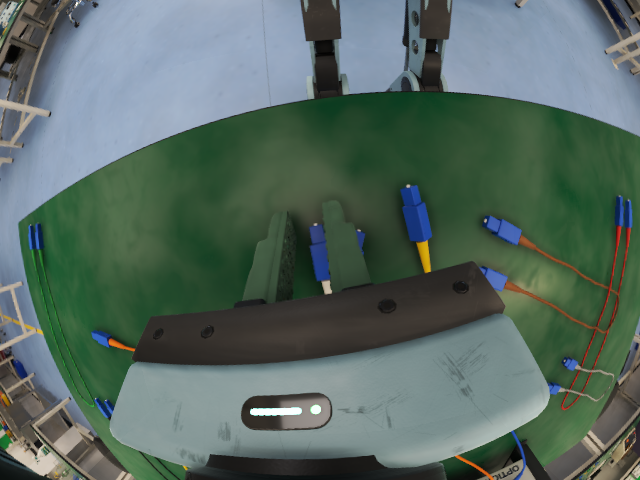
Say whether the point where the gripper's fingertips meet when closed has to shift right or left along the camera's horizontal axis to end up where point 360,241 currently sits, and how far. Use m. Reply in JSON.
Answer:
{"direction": "right", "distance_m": 0.033}

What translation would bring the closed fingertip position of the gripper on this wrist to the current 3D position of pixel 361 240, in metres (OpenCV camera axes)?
(0.033, 0.013, 0.003)

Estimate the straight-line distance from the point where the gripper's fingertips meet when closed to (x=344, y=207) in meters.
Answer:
0.027

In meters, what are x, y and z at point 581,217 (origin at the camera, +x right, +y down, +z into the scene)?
(0.263, -0.023, 0.147)

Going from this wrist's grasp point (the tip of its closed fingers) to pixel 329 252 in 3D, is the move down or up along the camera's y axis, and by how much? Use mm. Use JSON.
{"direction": "down", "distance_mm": 17}

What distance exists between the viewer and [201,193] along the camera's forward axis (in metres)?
0.166

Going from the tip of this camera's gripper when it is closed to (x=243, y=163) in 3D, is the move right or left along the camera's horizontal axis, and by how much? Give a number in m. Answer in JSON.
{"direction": "left", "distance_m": 0.047}

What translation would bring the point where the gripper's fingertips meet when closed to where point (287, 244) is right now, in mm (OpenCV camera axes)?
(-10, 15, -25)

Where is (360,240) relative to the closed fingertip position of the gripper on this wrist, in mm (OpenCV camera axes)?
(33, 13, 3)

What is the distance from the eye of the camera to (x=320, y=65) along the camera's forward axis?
394 mm

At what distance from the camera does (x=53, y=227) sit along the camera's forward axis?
18.3cm

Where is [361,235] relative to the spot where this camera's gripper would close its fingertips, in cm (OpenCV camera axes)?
(3.3, 0.9, 0.3)

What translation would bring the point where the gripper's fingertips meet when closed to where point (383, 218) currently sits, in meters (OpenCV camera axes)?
(0.049, -0.002, 0.009)

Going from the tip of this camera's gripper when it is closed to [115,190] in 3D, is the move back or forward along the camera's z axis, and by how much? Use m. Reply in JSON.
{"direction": "forward", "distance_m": 0.019}

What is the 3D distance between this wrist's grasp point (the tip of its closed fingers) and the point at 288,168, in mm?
39

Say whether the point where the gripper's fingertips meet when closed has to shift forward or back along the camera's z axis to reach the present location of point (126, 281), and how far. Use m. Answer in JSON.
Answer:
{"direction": "forward", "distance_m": 0.029}

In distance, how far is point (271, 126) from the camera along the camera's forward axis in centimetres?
15.7
